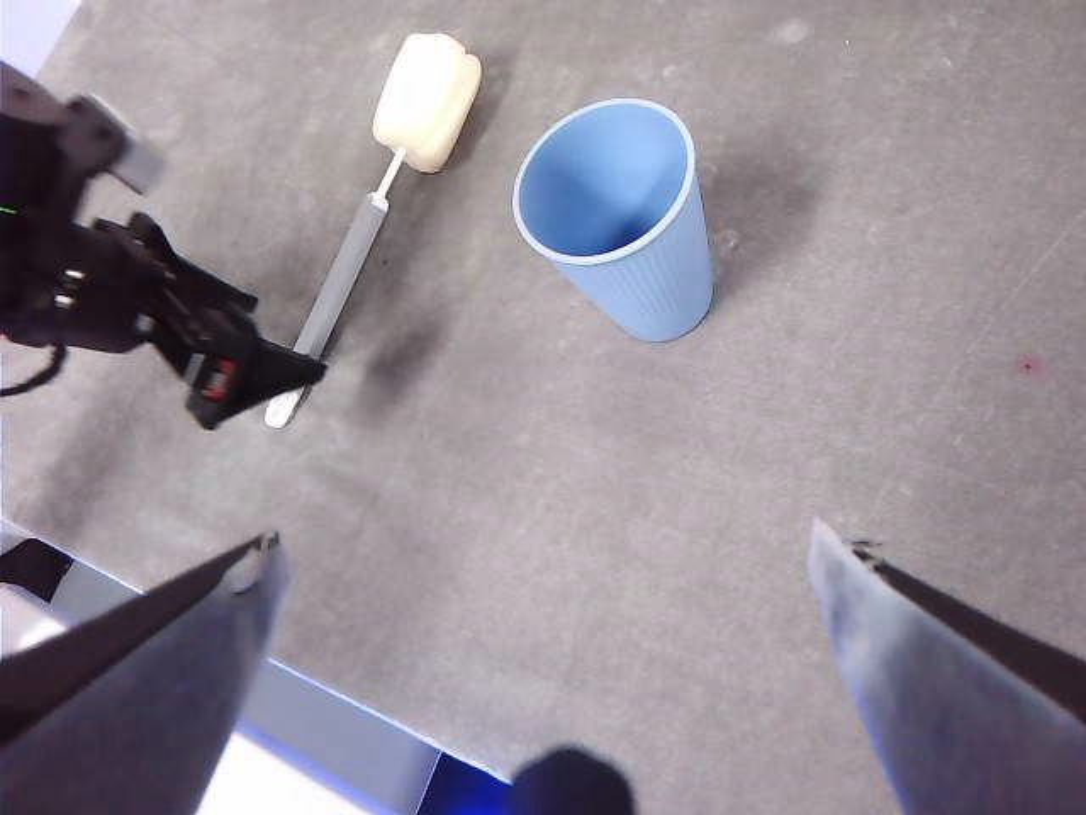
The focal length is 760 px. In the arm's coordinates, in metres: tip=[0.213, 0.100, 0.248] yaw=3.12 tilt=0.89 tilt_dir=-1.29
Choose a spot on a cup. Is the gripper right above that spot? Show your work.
Cup: at (618, 219)
Going straight down, the gripper lands at: (740, 697)
Gap right in the image ≈ -0.034 m
Gap up in the image ≈ 0.234 m
Image right, in the arm's axes = (cos(yaw), sin(yaw)) = (cos(3.12), sin(3.12)) = (-1.000, 0.022)
Image up, in the arm's axes = (-sin(yaw), cos(yaw)) = (-0.022, -1.000)
Move = gap right × image right + gap up × image up = -0.034 × (-1.000, 0.022) + 0.234 × (-0.022, -1.000) = (0.029, -0.235) m
Target = tip + move = (0.213, 0.100) + (0.029, -0.235) = (0.242, -0.135) m
Length of the move = √(0.029² + (-0.235)²) = 0.237 m
Lined up (within 0.02 m)? 0.237 ≥ 0.02, so no
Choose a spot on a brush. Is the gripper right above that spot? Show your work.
Brush: at (365, 238)
Going straight down, the gripper lands at: (740, 697)
Gap right in the image ≈ -0.211 m
Gap up in the image ≈ 0.286 m
Image right, in the arm's axes = (cos(yaw), sin(yaw)) = (cos(3.12), sin(3.12)) = (-1.000, 0.022)
Image up, in the arm's axes = (-sin(yaw), cos(yaw)) = (-0.022, -1.000)
Move = gap right × image right + gap up × image up = -0.211 × (-1.000, 0.022) + 0.286 × (-0.022, -1.000) = (0.205, -0.291) m
Target = tip + move = (0.213, 0.100) + (0.205, -0.291) = (0.418, -0.191) m
Length of the move = √(0.205² + (-0.291)²) = 0.356 m
Lined up (within 0.02 m)? 0.356 ≥ 0.02, so no
